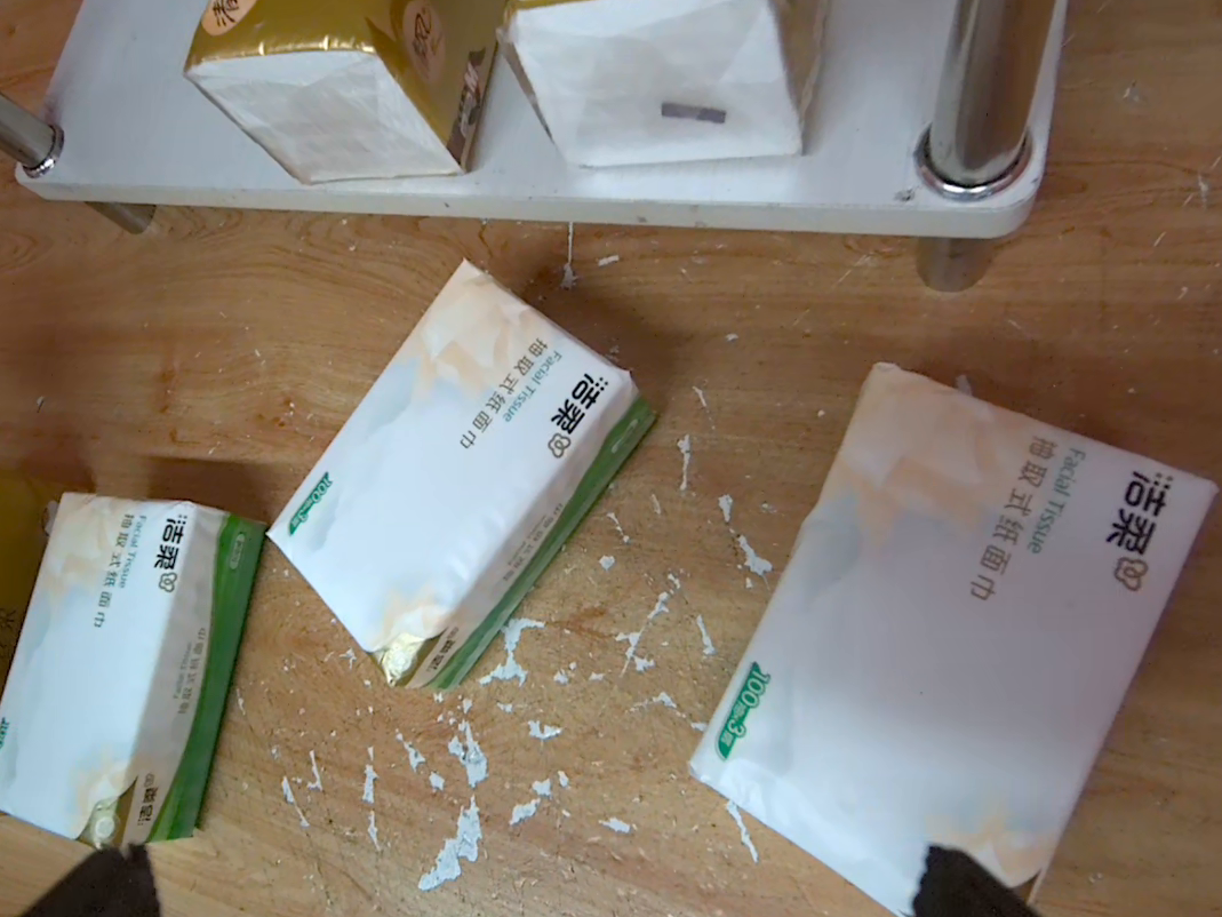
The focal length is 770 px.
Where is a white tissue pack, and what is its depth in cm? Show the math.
Location: (913, 717)
Opposite edges: (841, 874), (1048, 425)
Apparent size = sqrt((1048 - 841)**2 + (874 - 425)**2) = 494 px
Real size ~ 12.9 cm
Depth = focal length * real size / apparent size = 770 * 12.9 / 494 = 20.1 cm
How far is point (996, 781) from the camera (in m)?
0.198
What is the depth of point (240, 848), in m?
0.343
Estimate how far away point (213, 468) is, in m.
0.414
